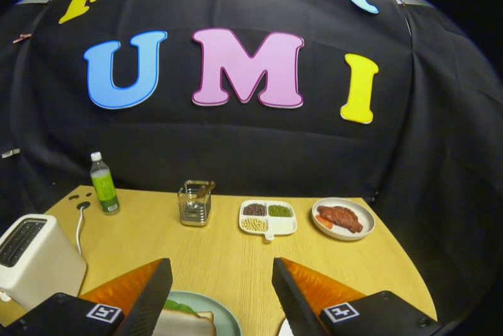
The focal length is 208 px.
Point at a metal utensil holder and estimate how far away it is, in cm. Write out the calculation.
Position in the image: (194, 204)
Edge pixels: (178, 201), (210, 204)
Apparent size = √((210 − 178)² + (204 − 201)²) = 32 px
Actual size ≈ 8.5 cm
Distance = focal length × actual size ÷ apparent size = 208 × 8.5 ÷ 32 = 55.2 cm
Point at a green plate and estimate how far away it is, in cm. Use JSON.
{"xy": [227, 333], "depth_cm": 25.3}
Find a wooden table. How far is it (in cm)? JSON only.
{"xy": [221, 256], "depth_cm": 44.5}
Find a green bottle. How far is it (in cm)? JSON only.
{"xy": [104, 185], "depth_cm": 53.1}
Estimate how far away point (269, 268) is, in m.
0.409
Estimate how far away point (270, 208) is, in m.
0.593
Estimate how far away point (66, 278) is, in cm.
26.2
